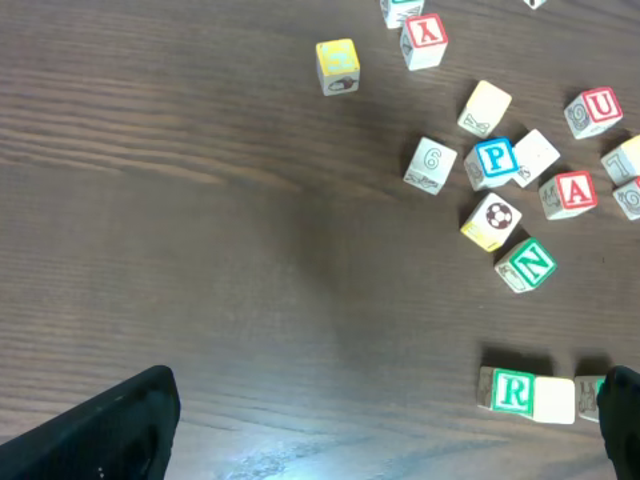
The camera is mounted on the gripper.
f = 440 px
### If this photo were flipped upside down, would the yellow-faced cube at (338,66) appear above the red-lettered cube at (570,198)?
Options: no | yes
no

### For an observer opposite the camera and looking at it, does the red-lettered cube at (570,198) appear to the right of the yellow-faced cube at (338,66)?
Options: no | yes
no

### Which direction, left or right from the camera's perspective, does the green-lettered stray cube at (524,267) travel if someone pushes it directly toward the yellow-faced cube at (338,66)?
Options: right | left
left

### Mirror this picture across its vertical midline: is the red-lettered cube at (570,198) now right or left of centre?
Options: left | right
left

### If you had to point to where the green-lettered stray cube at (524,267) isn't, would you point right or left of centre?
Options: right | left
left

